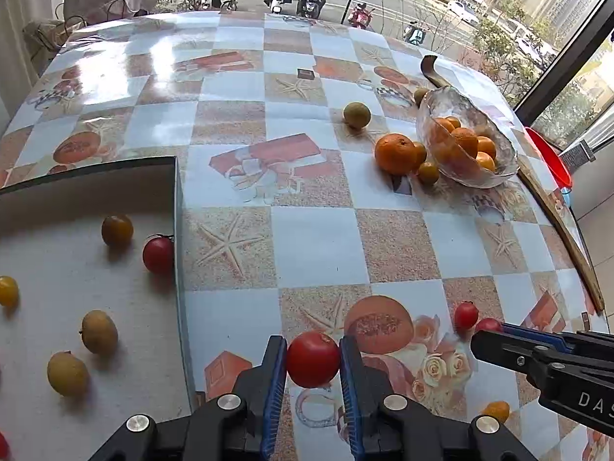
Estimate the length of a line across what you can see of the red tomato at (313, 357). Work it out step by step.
Real span ≈ 2.4 cm
Opposite edges: (301, 387), (324, 333)
Apparent span = √((324 - 301)² + (387 - 333)²) = 59 px
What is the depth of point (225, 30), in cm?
31.3
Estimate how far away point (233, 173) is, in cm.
22.3
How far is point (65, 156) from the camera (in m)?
0.19
